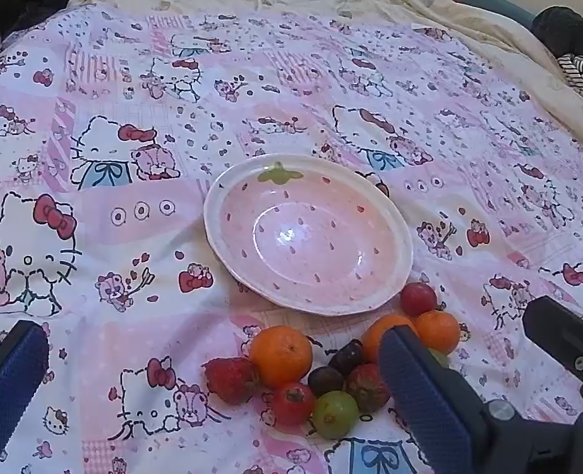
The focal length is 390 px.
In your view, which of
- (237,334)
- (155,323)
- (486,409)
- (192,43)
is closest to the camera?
(486,409)

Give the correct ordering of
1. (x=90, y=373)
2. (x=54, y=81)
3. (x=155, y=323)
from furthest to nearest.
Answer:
(x=54, y=81)
(x=155, y=323)
(x=90, y=373)

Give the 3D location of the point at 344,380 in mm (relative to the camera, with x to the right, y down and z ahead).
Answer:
(41, 102, 265)

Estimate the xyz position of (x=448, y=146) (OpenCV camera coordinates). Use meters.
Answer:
(0.231, -0.124, 0.518)

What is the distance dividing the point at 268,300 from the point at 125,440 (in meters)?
0.154

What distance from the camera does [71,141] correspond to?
357mm

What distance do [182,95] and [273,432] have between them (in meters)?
0.432

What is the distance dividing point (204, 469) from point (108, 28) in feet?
2.306

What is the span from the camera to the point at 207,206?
1.101ft

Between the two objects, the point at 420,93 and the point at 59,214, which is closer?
the point at 59,214

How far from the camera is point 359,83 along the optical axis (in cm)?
60.5

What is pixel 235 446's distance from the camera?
0.725ft

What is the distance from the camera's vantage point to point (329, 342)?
298mm

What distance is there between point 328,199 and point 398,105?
10.59 inches

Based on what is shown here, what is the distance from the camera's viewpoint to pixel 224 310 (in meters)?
0.288

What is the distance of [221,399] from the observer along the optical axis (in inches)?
9.54

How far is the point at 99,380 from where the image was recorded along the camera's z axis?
21.7 centimetres

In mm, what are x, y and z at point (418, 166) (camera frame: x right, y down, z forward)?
(163, -85, 468)

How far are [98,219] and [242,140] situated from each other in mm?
190

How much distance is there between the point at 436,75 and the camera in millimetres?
714

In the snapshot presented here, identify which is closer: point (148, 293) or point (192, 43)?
point (148, 293)

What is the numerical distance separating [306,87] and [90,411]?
20.43 inches

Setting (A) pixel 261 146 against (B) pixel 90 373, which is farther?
(A) pixel 261 146
